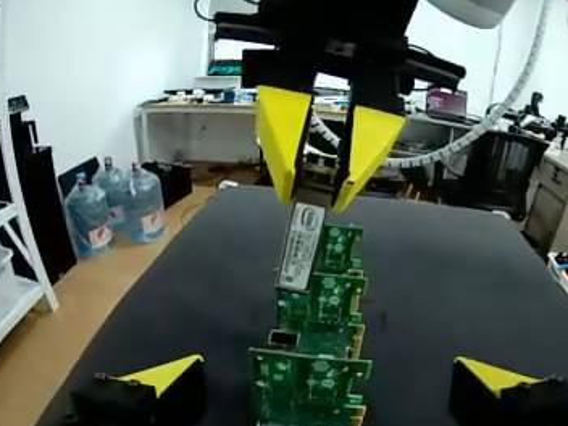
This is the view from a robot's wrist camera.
Question: How far into the scene is the spot at pixel 186,126, counting from the camera (cm)? Roughly is fine. Spell it out.
Answer: Three hundred forty-three centimetres

Question: Range to the spot at pixel 412,128 (cm)? Roughly is fine. Spell it out.
Answer: Two hundred seventy centimetres

Question: Find which of the spot at pixel 207,26 and the spot at pixel 462,28 lies farther from the camera.
Answer: The spot at pixel 207,26

Question: How far from the camera would you say the spot at pixel 299,97 is (cm)? Roughly is fine. Spell it out.
Answer: Sixteen centimetres

Question: Is it the spot at pixel 137,41 or the spot at pixel 354,229 that's closer to the camera?
Answer: The spot at pixel 354,229

